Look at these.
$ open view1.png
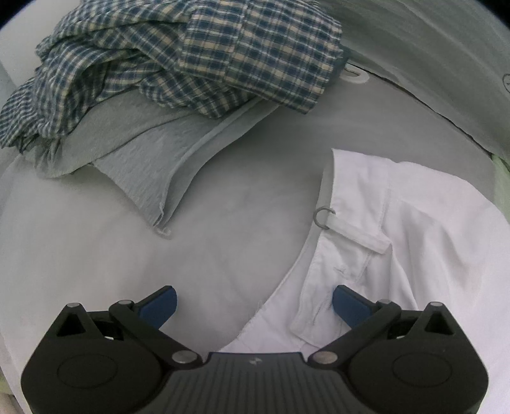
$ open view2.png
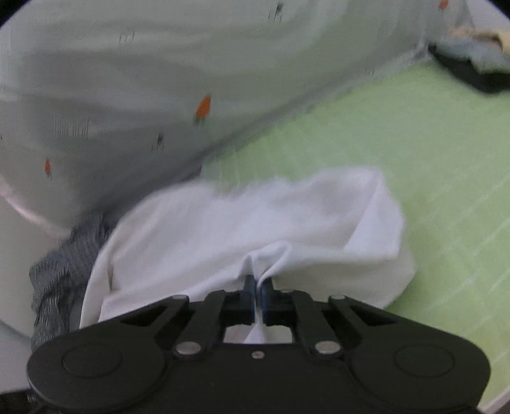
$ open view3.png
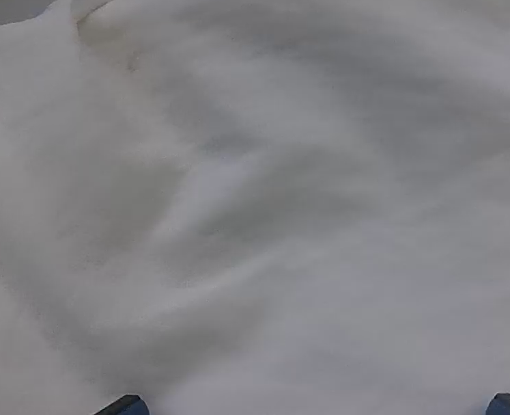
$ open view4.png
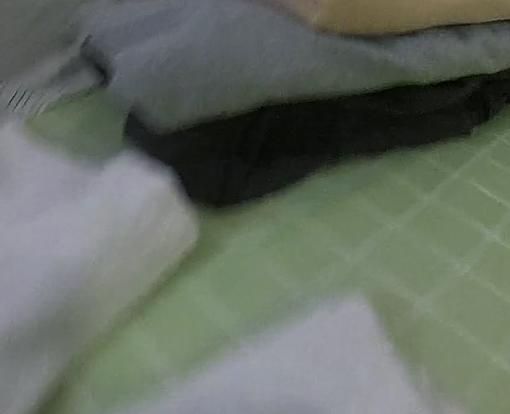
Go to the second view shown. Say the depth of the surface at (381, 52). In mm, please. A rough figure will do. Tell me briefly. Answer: Looks like 430 mm.
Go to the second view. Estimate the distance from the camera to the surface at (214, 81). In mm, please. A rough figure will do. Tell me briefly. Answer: Close to 353 mm.
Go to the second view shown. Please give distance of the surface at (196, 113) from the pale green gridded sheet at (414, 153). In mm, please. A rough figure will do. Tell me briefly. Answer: approx 370 mm
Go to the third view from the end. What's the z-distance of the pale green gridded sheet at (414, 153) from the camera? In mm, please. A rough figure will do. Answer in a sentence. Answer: That's 271 mm.
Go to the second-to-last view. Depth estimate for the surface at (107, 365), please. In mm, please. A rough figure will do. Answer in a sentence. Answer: The depth is 144 mm.
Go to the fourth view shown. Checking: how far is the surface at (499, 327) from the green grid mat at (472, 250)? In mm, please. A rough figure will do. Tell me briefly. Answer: 52 mm
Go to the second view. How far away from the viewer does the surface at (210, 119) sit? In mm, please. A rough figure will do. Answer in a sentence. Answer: The camera is 410 mm from the surface at (210, 119).
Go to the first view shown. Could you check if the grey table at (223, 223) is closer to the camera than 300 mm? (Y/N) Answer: Y
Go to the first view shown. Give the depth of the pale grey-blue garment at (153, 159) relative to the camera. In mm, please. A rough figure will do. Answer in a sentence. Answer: The camera is 165 mm from the pale grey-blue garment at (153, 159).
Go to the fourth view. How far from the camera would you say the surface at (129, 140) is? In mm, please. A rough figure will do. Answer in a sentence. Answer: The depth is 363 mm.
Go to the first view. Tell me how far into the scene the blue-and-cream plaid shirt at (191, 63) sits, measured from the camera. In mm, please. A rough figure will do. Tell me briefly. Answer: Close to 117 mm.
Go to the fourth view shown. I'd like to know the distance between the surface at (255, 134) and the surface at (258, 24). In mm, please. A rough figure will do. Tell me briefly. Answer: 65 mm or so.
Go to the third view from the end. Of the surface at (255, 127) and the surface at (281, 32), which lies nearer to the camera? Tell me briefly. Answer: The surface at (281, 32), I think.
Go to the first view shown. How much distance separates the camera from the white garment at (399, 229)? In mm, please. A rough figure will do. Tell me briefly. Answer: 140 mm.
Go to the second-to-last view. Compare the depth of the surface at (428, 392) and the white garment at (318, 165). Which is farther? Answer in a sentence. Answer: That would be the white garment at (318, 165).
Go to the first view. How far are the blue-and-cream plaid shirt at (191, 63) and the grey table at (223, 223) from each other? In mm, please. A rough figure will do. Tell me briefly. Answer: Around 114 mm.
